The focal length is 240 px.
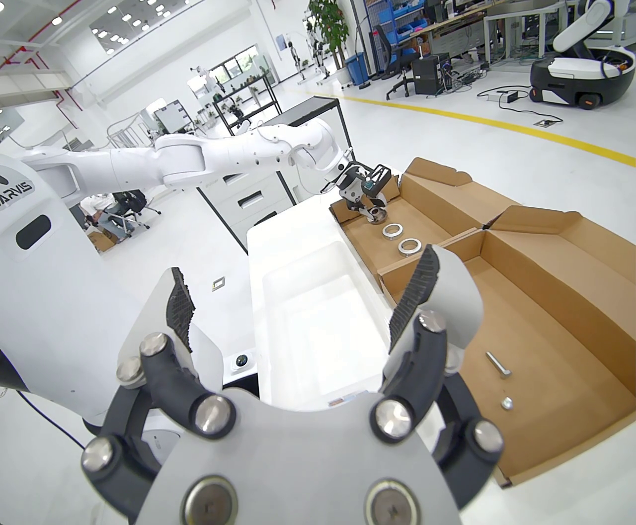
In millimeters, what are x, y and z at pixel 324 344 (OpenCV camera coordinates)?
(35, 178, 468)

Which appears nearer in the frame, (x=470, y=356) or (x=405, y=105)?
(x=470, y=356)

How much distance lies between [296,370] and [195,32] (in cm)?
683.8

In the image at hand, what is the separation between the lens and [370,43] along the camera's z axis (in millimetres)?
4182

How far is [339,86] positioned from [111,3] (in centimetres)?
473.8

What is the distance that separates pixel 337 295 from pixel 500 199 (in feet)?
1.77

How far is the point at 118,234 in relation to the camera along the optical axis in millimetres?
3621

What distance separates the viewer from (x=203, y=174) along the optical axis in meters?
0.51

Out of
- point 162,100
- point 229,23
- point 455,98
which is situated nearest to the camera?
point 455,98

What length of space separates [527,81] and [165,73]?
6397 mm

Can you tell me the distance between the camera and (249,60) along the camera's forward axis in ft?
16.64

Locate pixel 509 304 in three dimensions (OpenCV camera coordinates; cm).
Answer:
(34.2, 8.4, 38.2)

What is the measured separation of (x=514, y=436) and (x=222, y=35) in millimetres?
6957

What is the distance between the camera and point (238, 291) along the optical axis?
1.78 metres

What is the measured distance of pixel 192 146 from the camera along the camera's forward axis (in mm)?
494

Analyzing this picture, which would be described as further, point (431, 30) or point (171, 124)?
point (171, 124)

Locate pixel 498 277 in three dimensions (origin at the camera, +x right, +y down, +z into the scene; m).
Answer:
(0.354, 0.043, 0.421)

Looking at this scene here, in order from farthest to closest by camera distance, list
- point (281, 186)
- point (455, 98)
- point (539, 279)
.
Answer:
point (455, 98) → point (281, 186) → point (539, 279)

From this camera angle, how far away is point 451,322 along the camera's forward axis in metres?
0.08

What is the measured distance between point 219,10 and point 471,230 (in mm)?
6784

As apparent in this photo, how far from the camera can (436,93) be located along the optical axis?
2973 millimetres

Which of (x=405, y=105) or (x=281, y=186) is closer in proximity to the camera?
(x=281, y=186)

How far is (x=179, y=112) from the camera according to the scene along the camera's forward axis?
505.8cm
